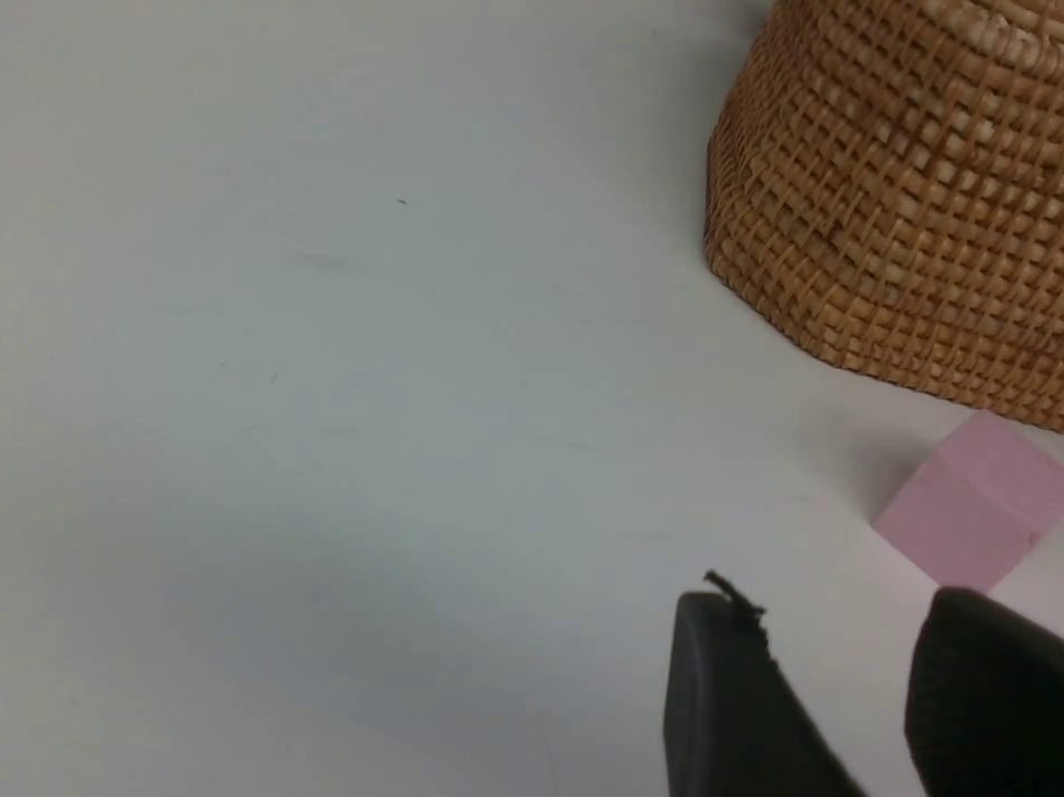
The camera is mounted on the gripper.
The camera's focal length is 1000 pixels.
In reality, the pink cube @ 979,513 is 0.05m wide.
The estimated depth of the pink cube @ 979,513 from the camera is 0.28m.
